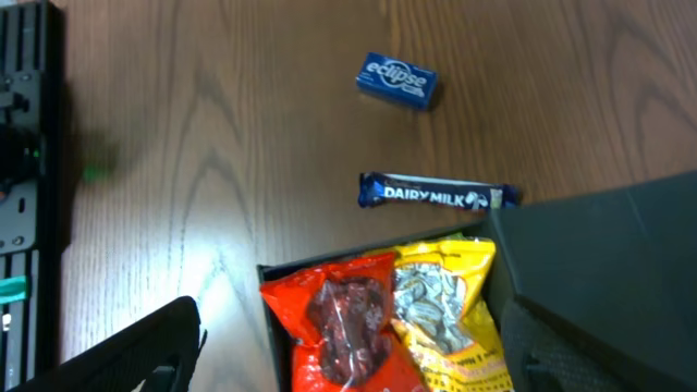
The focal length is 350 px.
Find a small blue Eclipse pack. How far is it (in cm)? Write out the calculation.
Location: (393, 80)
Endpoints: (362, 69), (431, 92)
Size in pixels = √((431 - 362)² + (92 - 69)²) = 73 px
Actual size ≈ 7.5 cm
Distance from the camera = focal length × actual size / size in pixels = 350 × 7.5 / 73 = 36.0 cm
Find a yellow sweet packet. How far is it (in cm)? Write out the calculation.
Location: (443, 326)
Endpoints: (393, 325), (488, 313)
Size in pixels = √((488 - 393)² + (325 - 313)²) = 96 px
Actual size ≈ 8.0 cm
Distance from the camera = focal length × actual size / size in pixels = 350 × 8.0 / 96 = 29.2 cm
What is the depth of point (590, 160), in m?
0.353
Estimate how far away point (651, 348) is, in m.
0.290
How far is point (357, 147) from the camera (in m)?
0.371
